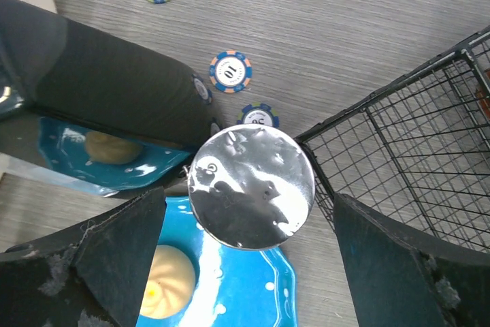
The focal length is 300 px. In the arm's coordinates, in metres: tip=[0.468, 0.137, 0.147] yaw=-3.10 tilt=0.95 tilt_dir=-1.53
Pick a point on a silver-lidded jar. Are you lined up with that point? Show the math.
Silver-lidded jar: at (250, 187)
Going straight down, the gripper lands at: (247, 197)
Error right in the picture ≈ 0.002 m
Error up in the picture ≈ 0.005 m
Picture right, in the arm's axes = (cos(yaw), sin(yaw)) = (cos(-3.10), sin(-3.10)) = (-0.999, -0.042)
Picture up, in the arm's axes = (-sin(yaw), cos(yaw)) = (0.042, -0.999)
Move = error right · picture right + error up · picture up = 0.002 · (-0.999, -0.042) + 0.005 · (0.042, -0.999) = (-0.002, -0.005) m
Goal = tip + move = (0.468, 0.137) + (-0.002, -0.005) = (0.466, 0.132) m
Distance to move = √((-0.002)² + (-0.005)²) = 0.005 m
Lined up (within 0.02 m)? 0.005 < 0.02, so yes
